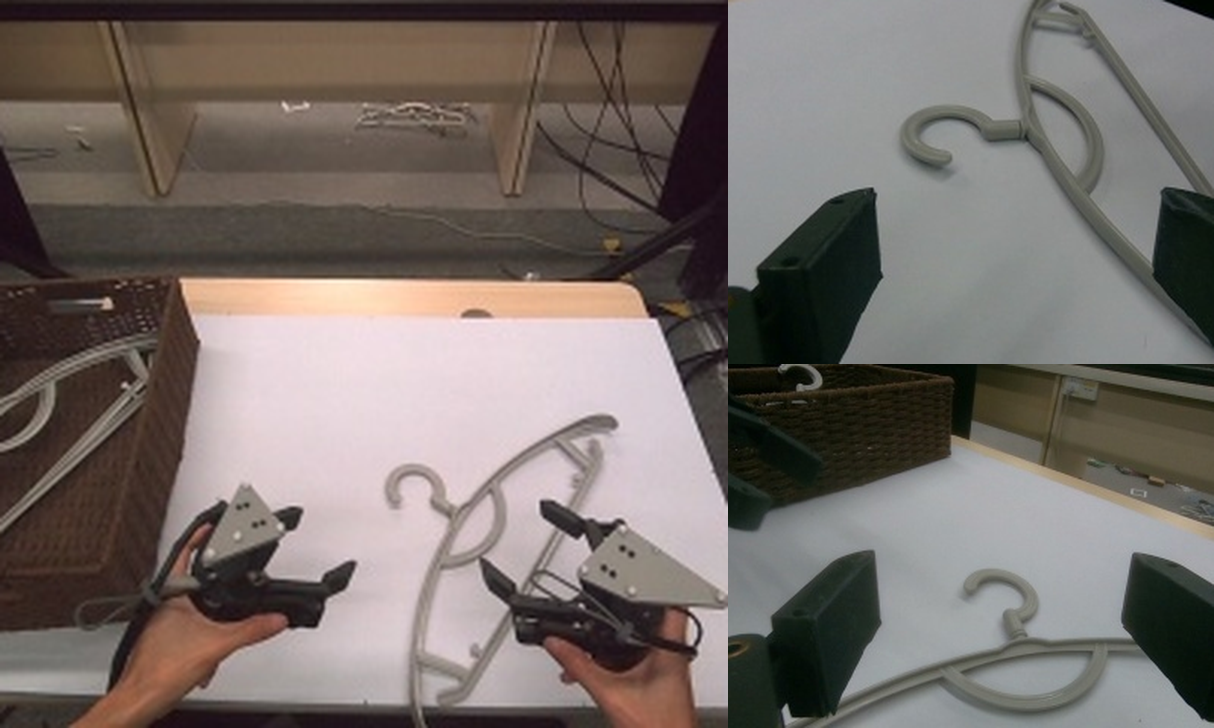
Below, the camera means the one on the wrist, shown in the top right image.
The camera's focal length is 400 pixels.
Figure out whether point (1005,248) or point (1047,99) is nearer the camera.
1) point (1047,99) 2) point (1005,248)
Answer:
2
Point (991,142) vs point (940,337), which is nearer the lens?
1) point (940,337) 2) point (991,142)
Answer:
1
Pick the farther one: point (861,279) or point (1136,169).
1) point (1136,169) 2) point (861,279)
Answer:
1
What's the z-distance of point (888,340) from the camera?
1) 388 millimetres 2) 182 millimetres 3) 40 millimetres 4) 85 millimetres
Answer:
2
